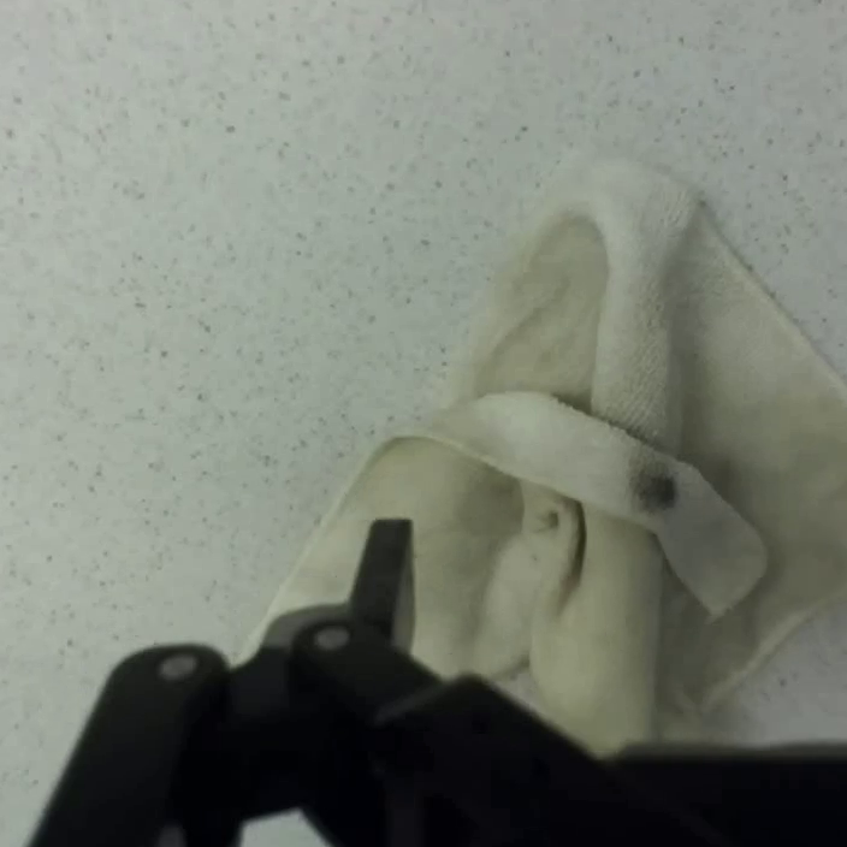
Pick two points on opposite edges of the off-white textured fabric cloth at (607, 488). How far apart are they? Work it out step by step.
True span ≈ 16.1 cm
Edges: (451, 382), (802, 621)
Span in pixels = √((802 − 451)² + (621 − 382)²) = 425 px
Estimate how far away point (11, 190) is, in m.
0.278
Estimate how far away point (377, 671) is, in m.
0.108
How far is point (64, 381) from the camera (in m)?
0.298
